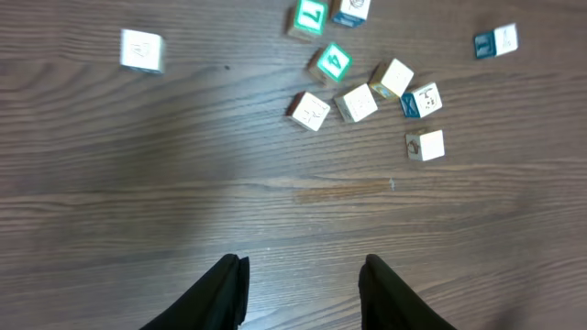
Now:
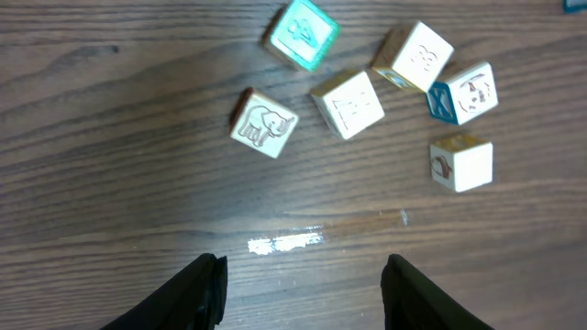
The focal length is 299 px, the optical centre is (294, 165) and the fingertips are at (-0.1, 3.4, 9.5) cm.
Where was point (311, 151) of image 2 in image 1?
[333, 135]
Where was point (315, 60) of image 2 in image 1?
[339, 77]
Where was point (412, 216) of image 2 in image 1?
[397, 184]
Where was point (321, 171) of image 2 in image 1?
[339, 148]
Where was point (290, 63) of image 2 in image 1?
[323, 80]
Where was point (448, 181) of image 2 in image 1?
[417, 155]
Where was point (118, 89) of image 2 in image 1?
[226, 90]
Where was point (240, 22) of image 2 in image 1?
[295, 56]
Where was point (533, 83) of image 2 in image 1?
[465, 100]
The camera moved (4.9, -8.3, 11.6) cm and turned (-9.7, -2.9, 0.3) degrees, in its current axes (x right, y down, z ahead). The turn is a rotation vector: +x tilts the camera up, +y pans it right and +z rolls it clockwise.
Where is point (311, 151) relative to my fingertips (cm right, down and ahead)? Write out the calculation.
Match in image 1: (333, 135)
Lens distortion: small
With the camera's turn undone = (333, 135) rotated by (9.7, 2.9, -0.3) degrees = (350, 82)
Disparity in y = 82 - 151 = -69 px
Pixels from centre = 82 - 165 = -83 px
Depth = (focal length * move down - pixels from centre * move ahead) / disparity = (299 * (-8.3) - (-83) * 11.6) / (-69) = (-2481.7 - (-962.8)) / (-69) = -1518.9 / (-69) = 22.0 cm
Right of the camera = (x - centre x) * depth / focal length = (311 - 294) * 22.0 / 299 = 1.3 cm
Down from the camera = (y - centre y) * depth / focal length = (151 - 165) * 22.0 / 299 = -1.0 cm
Offset = (right, down, depth) - fingertips = (1.3, -1.0, 22.0) - (-0.1, 3.4, 9.5) = (1.4, -4.4, 12.5) cm
Between the fingers? no
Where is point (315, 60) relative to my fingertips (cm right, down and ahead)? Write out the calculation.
Match in image 1: (339, 77)
Lens distortion: small
With the camera's turn undone = (339, 77) rotated by (9.7, 2.9, -0.3) degrees = (358, 17)
Disparity in x = 358 - 315 = 43 px
Pixels from centre = 358 - 294 = 64 px
Depth = (focal length * move right - pixels from centre * move ahead) / disparity = (299 * 4.9 - 64 * 11.6) / 43 = (1465.1 - 742.4) / 43 = 722.7 / 43 = 16.8 cm
Right of the camera = (x - centre x) * depth / focal length = (315 - 294) * 16.8 / 299 = 1.2 cm
Down from the camera = (y - centre y) * depth / focal length = (60 - 165) * 16.8 / 299 = -5.9 cm
Offset = (right, down, depth) - fingertips = (1.2, -5.9, 16.8) - (-0.1, 3.4, 9.5) = (1.3, -9.3, 7.3) cm
Between the fingers? no
